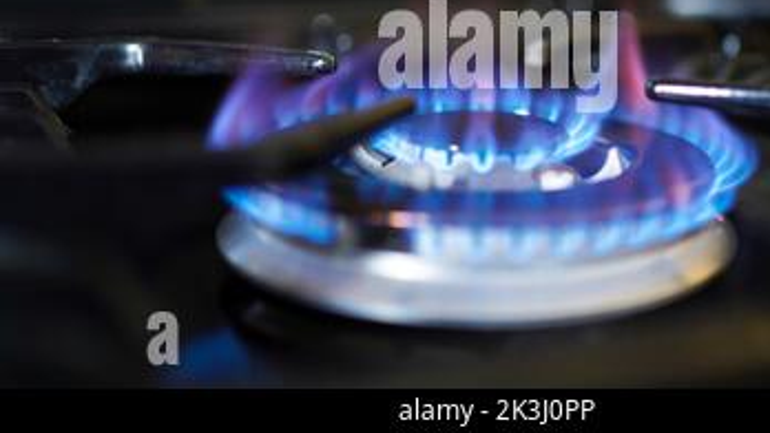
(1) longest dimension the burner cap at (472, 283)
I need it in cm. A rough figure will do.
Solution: 12
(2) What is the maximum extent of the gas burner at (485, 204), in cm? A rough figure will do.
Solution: 13
